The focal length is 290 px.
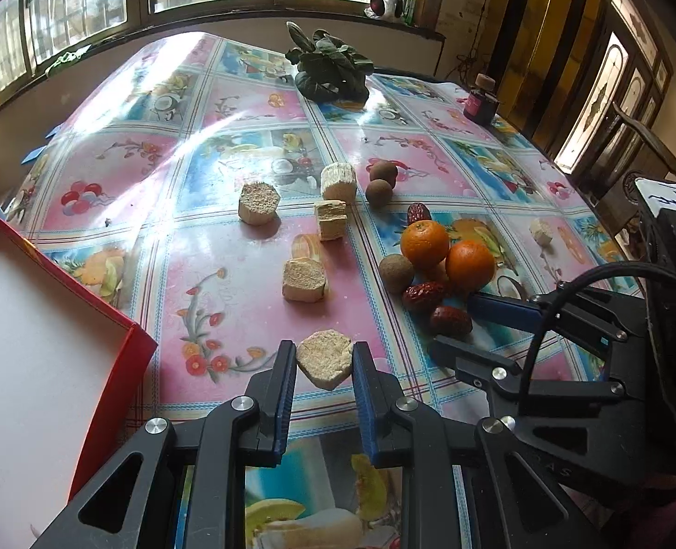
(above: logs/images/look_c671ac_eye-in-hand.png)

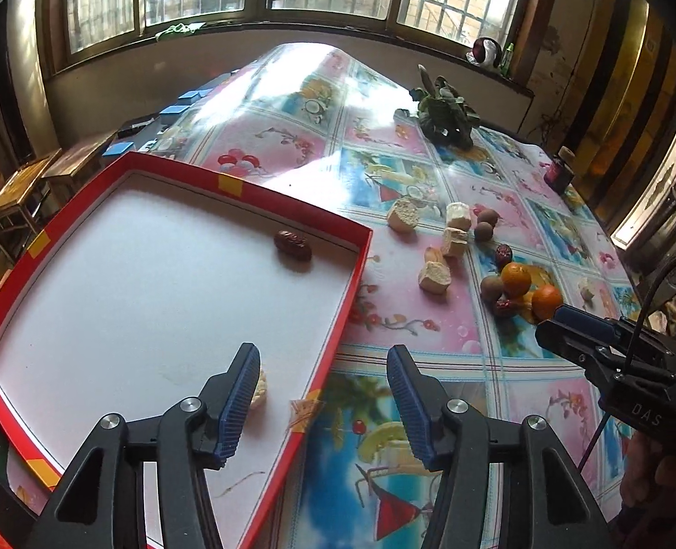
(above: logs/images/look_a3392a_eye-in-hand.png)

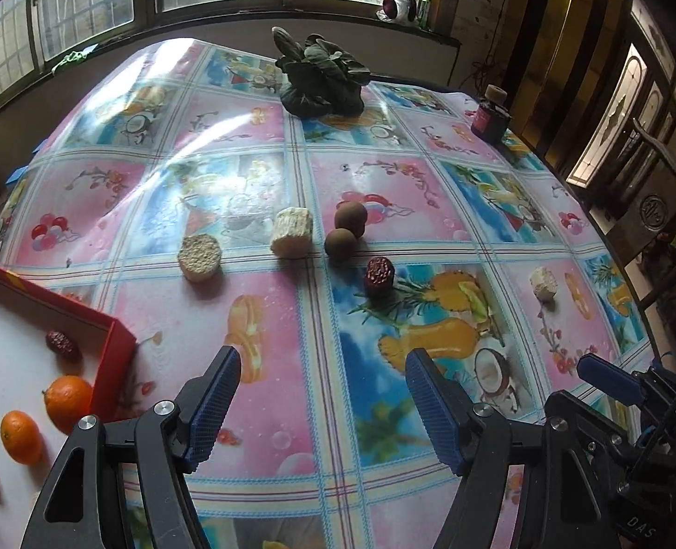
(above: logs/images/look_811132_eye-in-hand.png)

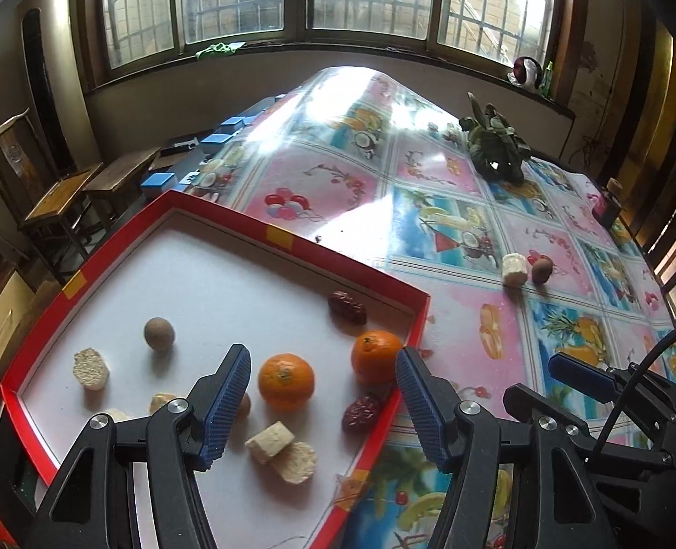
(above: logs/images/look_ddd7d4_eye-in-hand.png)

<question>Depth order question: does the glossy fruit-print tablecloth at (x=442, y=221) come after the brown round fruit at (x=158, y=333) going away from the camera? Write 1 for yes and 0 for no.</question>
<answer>1</answer>
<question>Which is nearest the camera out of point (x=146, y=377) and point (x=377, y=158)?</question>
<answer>point (x=146, y=377)</answer>
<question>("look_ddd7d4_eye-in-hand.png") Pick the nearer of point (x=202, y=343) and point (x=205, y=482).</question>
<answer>point (x=205, y=482)</answer>
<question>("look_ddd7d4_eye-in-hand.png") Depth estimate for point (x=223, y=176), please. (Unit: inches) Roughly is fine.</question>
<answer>roughly 11 in</answer>
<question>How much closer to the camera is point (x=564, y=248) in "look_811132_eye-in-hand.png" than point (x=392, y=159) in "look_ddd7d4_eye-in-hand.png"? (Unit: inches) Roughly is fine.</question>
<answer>5 in</answer>
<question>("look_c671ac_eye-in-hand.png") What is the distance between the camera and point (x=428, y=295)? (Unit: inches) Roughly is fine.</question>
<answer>roughly 6 in</answer>
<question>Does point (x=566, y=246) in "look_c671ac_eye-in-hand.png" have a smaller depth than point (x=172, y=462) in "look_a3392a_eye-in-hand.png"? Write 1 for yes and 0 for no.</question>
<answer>0</answer>
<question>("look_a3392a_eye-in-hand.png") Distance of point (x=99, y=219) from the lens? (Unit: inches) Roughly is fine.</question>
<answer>roughly 8 in</answer>
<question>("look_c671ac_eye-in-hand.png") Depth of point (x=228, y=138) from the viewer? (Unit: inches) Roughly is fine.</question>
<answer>roughly 10 in</answer>
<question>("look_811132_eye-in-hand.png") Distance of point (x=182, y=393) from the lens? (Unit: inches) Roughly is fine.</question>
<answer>roughly 3 in</answer>
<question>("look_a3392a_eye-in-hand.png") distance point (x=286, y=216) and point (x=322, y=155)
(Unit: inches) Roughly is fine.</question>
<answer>roughly 6 in</answer>
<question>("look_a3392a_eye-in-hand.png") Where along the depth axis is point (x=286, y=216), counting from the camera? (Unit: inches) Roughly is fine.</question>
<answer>roughly 9 in</answer>
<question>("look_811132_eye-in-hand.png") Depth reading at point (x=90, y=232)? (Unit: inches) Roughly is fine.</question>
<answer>roughly 7 in</answer>
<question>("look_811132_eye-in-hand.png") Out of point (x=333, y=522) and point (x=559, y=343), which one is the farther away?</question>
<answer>point (x=559, y=343)</answer>
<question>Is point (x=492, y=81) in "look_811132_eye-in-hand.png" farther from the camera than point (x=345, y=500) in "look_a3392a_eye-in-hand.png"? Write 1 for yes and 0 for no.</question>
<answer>1</answer>
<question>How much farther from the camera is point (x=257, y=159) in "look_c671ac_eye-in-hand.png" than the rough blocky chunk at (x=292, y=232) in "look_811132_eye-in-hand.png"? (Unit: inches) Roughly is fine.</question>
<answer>3 in</answer>
